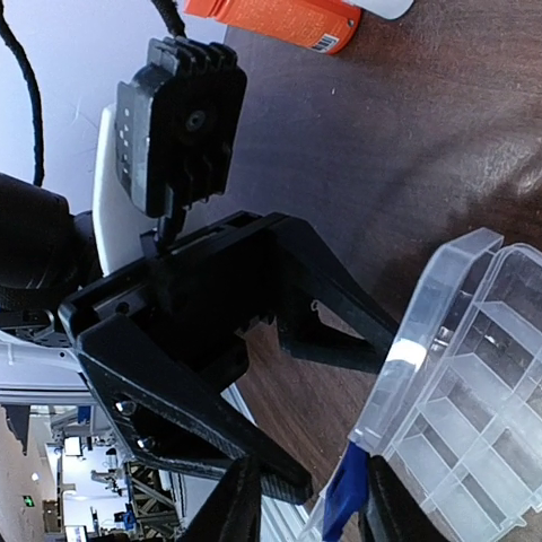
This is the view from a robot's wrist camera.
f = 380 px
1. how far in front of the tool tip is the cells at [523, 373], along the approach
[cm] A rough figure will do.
Looks like 3 centimeters.
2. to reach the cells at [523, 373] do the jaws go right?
yes
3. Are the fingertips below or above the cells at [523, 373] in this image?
The fingertips appear below the cells at [523, 373] in the image.
